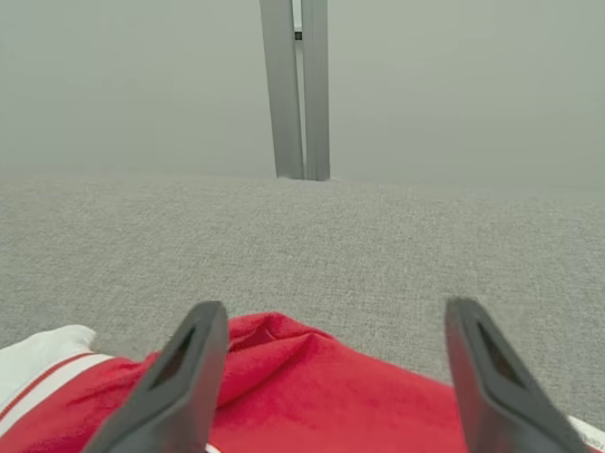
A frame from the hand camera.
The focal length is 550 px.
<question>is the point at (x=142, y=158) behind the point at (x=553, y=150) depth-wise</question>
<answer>Yes</answer>
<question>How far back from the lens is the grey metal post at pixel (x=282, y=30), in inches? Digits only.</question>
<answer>26.8</answer>
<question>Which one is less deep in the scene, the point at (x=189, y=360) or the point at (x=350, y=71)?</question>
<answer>point at (x=189, y=360)</answer>
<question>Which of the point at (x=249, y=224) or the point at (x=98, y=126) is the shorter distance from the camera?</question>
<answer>point at (x=249, y=224)</answer>
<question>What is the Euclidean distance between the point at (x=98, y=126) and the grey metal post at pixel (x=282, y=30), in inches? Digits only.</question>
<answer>11.9</answer>
